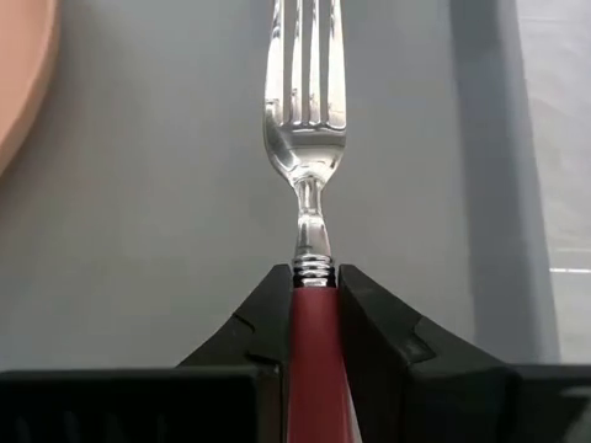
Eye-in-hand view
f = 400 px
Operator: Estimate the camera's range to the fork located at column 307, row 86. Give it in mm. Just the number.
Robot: 126
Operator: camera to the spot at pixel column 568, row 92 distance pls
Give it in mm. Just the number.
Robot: 183
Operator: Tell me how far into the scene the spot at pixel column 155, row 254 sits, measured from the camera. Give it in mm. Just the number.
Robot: 174
